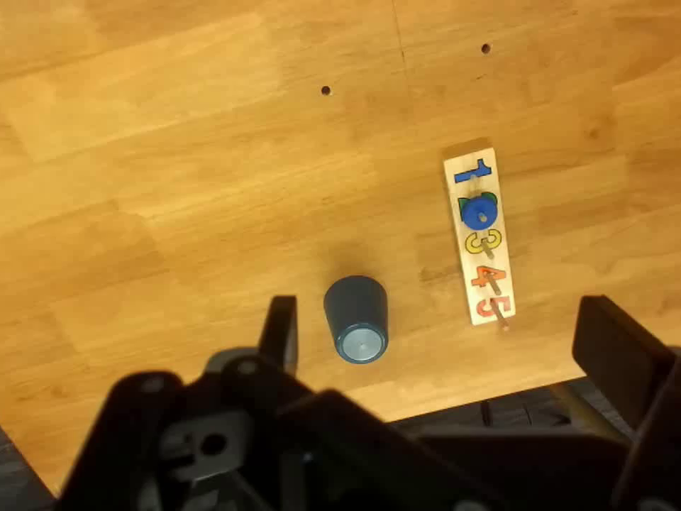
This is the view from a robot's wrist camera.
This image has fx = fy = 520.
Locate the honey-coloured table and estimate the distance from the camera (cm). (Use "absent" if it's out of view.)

x=175, y=178, 56.0 centimetres

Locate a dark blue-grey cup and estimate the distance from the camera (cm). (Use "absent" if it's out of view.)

x=356, y=312, 56.8 centimetres

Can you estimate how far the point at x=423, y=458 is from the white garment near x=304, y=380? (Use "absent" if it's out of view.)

absent

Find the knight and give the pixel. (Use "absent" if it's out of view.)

absent

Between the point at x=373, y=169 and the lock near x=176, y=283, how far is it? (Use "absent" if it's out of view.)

absent

